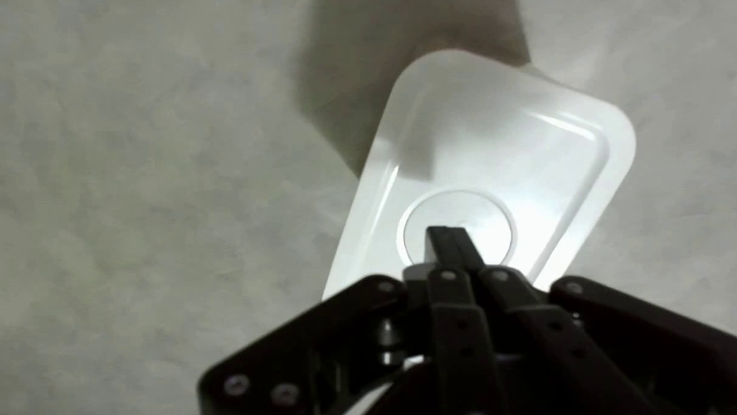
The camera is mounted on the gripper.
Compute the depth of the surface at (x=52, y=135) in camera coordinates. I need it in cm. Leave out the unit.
40.6

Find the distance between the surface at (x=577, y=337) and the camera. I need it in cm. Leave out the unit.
9.3

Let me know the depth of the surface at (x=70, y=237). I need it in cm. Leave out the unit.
45.7

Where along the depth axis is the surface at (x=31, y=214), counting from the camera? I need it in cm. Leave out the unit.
45.0

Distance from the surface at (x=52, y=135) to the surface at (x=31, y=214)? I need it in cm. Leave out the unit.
9.9

